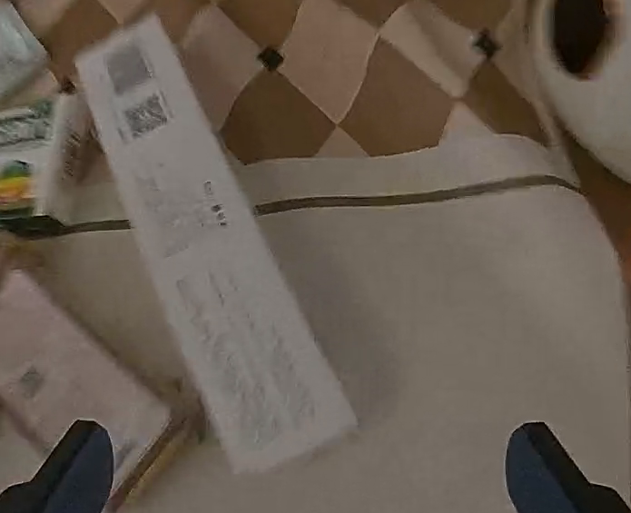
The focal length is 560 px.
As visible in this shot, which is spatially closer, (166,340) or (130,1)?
(166,340)

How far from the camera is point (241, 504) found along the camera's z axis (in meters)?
0.216

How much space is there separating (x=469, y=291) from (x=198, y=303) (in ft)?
0.364

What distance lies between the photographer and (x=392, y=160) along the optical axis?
0.247 m

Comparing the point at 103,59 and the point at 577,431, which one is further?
the point at 103,59

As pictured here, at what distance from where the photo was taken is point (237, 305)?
209 millimetres

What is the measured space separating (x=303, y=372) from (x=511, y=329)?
0.296 feet

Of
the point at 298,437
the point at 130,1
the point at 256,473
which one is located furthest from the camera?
the point at 130,1

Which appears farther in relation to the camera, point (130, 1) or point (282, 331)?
point (130, 1)

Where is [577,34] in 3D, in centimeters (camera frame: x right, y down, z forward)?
(10.9, -9.3, 20.2)

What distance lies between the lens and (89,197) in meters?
0.259

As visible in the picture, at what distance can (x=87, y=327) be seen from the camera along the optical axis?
0.225 meters

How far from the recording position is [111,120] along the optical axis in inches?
9.31

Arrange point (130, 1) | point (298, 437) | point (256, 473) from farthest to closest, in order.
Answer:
1. point (130, 1)
2. point (256, 473)
3. point (298, 437)

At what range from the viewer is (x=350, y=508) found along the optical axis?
21.2 cm

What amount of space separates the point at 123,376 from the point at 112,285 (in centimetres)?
4.9

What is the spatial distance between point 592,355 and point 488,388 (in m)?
0.049

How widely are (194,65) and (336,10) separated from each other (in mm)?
78

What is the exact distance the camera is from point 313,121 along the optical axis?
0.840 feet

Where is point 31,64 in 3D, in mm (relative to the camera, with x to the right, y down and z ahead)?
(-165, -113, 285)

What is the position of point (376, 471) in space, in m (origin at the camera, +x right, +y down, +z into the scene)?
(0.025, 0.087, 0.215)

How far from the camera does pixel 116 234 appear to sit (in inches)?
9.94

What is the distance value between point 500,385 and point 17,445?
222 millimetres
